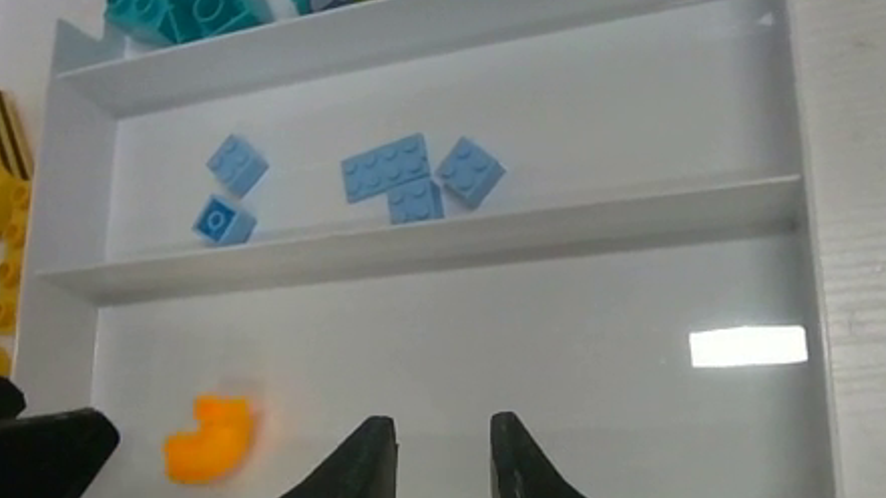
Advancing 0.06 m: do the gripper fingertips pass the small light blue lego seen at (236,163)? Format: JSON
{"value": false}
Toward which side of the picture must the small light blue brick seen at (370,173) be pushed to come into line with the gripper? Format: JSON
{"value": "right"}
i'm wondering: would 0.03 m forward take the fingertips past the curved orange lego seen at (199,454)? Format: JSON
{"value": false}
